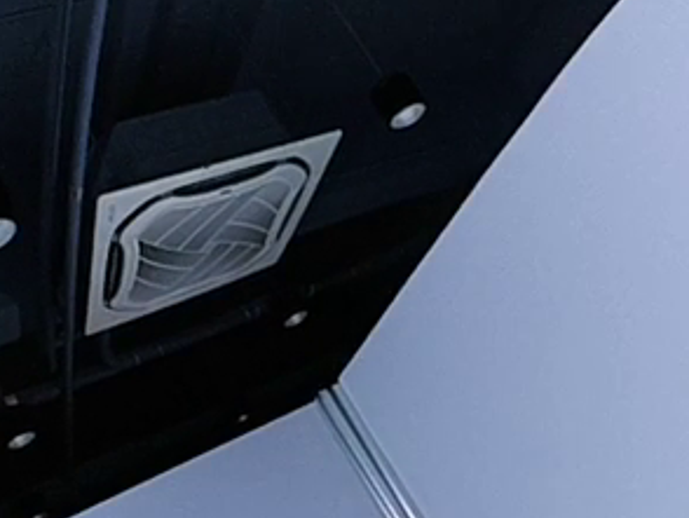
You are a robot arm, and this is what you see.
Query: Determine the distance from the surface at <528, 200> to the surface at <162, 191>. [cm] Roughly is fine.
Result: Approximately 213 cm
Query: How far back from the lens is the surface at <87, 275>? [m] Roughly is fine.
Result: Approximately 2.82 m
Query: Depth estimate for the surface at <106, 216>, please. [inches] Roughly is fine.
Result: Approximately 101 in
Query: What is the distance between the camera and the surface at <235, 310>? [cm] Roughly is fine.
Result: Approximately 388 cm
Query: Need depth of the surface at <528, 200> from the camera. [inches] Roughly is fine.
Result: Approximately 25 in
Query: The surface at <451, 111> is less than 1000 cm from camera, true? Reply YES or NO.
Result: YES
